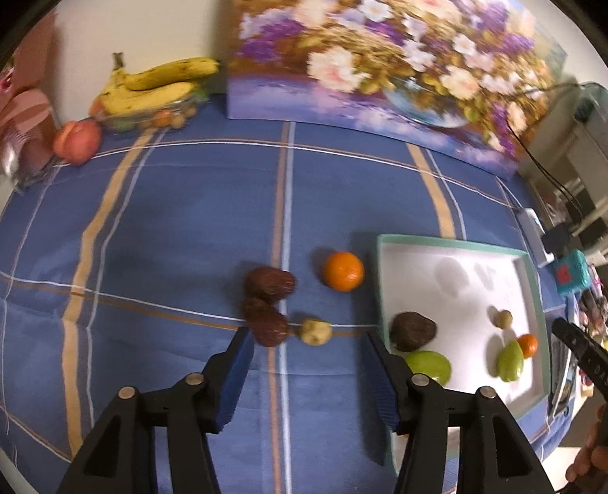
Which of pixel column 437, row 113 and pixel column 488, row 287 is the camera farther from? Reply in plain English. Looks like pixel column 437, row 113.
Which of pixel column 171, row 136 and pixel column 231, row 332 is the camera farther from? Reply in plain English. Looks like pixel column 171, row 136.
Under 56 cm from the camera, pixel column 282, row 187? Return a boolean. True
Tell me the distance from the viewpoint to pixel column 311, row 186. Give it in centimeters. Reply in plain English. Maybe 27.6 cm.
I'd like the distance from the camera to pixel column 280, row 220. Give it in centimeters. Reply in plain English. I'd say 24.9 cm.
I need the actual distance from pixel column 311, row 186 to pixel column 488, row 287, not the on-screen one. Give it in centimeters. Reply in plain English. Roughly 26.8 cm in a straight line.
